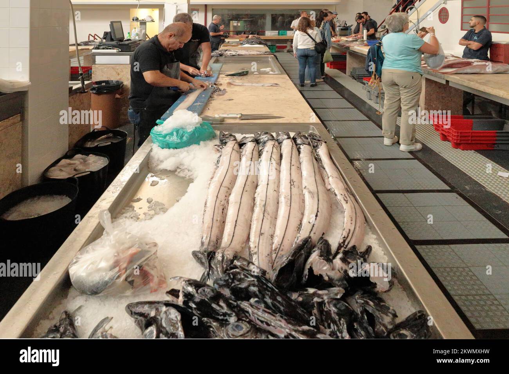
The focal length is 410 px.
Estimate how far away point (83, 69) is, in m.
6.934
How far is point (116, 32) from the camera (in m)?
7.648
